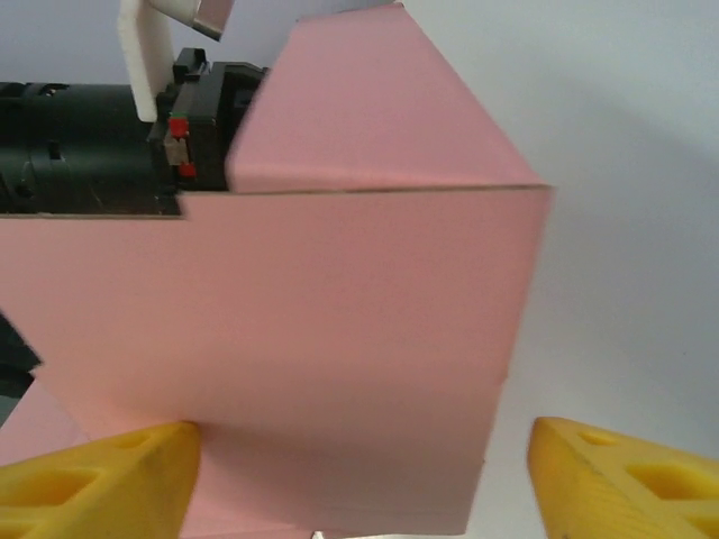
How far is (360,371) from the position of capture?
0.08 metres

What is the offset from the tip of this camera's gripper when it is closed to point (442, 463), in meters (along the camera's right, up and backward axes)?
(0.017, -0.007, -0.002)

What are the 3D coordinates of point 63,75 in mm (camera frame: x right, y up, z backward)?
(-353, 229, -514)

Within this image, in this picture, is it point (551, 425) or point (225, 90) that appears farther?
point (225, 90)

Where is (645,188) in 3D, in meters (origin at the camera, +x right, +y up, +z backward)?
(0.199, 0.057, -0.305)

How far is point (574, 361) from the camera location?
10.63 inches

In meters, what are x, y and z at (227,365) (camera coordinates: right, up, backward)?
(-0.024, -0.017, -0.079)

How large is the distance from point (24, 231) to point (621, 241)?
12.67 inches

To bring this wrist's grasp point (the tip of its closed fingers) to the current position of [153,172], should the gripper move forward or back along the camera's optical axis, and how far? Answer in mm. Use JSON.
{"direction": "forward", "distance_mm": 66}

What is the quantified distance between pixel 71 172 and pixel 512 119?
0.34m

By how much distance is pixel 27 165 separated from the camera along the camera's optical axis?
0.16 meters

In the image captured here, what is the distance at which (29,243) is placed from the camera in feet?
0.22

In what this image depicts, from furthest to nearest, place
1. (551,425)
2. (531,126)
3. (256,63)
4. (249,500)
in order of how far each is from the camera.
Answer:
(256,63), (531,126), (249,500), (551,425)

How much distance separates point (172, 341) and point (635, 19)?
0.47 m

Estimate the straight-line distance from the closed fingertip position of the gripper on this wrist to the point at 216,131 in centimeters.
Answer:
10.8

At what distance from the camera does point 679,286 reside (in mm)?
266

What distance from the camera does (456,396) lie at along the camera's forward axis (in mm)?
81

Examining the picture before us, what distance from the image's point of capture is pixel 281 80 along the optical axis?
101 millimetres

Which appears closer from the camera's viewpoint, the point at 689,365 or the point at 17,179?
the point at 17,179

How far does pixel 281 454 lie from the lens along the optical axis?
97 mm

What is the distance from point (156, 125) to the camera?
0.15 meters

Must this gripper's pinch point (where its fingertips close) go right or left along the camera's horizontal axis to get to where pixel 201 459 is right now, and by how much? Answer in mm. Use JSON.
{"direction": "left", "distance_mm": 38}

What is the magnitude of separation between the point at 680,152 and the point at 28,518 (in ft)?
1.27

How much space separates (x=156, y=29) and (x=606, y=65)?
0.37 m

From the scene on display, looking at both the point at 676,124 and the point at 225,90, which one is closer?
the point at 225,90

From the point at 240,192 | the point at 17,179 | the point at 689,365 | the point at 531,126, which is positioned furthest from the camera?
the point at 531,126

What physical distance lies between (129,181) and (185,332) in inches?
4.36
